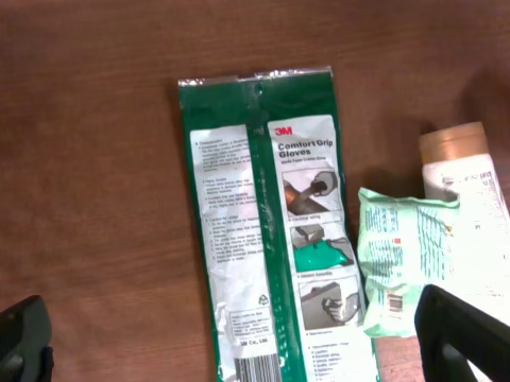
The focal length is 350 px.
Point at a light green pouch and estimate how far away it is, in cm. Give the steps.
Position in the image: (407, 224)
Edge pixels: (392, 336), (409, 198)
Size in the image = sqrt((409 - 392)^2 + (336 - 198)^2) = 139 px
Actual size ≈ 11.4 cm
Distance from the camera = focal length * actual size / size in the image = 350 * 11.4 / 139 = 28.7 cm
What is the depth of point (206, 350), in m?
0.297
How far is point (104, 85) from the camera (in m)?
0.319
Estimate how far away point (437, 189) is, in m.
0.284
